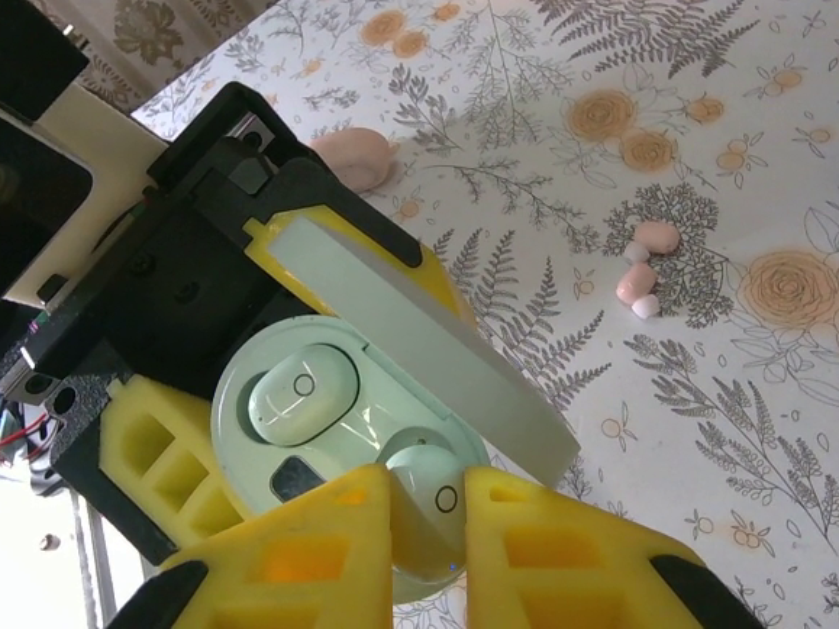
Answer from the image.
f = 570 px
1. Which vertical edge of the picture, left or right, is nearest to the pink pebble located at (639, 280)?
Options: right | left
right
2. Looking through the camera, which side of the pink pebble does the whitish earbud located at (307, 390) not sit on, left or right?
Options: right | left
right
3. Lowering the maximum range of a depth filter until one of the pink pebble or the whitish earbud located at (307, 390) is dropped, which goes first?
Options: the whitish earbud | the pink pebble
the pink pebble
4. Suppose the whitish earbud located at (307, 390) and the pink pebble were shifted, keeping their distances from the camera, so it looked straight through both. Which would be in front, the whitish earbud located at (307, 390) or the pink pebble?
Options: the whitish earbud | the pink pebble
the whitish earbud
